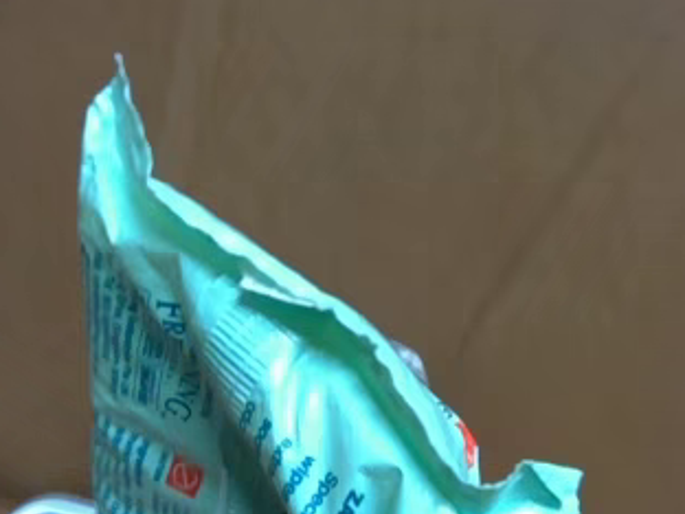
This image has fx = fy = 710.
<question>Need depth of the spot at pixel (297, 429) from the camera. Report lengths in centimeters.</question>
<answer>8.2 cm</answer>
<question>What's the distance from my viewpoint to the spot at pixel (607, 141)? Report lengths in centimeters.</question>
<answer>23.3 cm</answer>
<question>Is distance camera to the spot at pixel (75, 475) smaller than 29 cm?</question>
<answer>nope</answer>
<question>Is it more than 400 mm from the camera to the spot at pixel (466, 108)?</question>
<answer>nope</answer>
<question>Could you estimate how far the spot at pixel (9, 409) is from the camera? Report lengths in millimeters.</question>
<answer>389 mm</answer>
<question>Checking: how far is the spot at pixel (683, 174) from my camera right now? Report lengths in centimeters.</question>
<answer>23.3 cm</answer>
